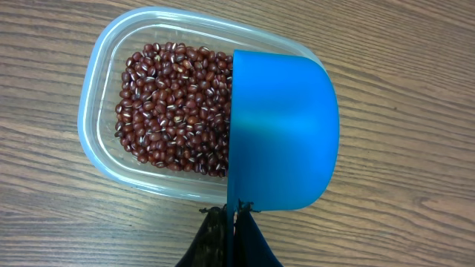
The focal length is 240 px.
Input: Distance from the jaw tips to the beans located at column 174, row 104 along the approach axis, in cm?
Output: 9.0 centimeters
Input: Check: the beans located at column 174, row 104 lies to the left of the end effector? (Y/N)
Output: Y
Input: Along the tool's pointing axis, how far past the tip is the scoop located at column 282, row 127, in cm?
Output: 3.1 centimeters
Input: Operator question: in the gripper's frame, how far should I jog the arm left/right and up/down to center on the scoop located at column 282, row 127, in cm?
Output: right 2.2 centimeters / up 2.7 centimeters
